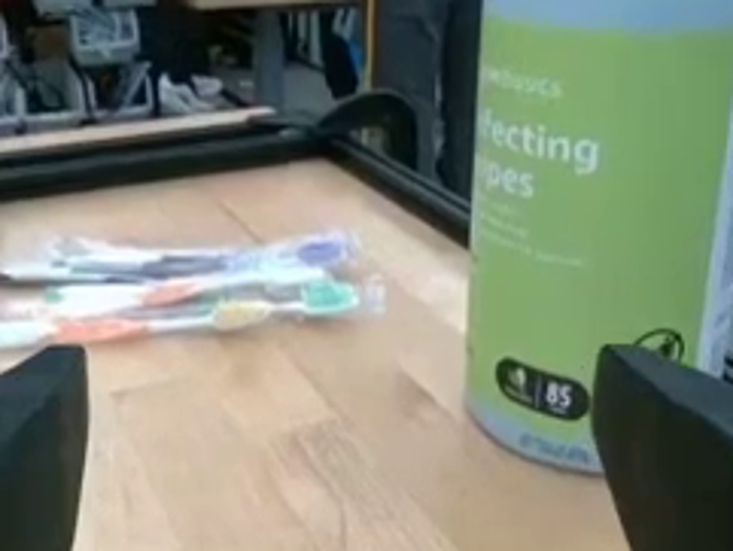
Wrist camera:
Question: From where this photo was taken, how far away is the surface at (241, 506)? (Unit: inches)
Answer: 15.7

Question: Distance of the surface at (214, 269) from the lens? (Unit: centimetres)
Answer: 60.0

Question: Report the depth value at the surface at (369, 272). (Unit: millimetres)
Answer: 618

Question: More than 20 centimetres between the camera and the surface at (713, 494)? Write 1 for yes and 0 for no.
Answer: 0

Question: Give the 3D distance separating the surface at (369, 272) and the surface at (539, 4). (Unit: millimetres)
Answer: 281

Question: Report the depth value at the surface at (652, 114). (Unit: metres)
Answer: 0.360

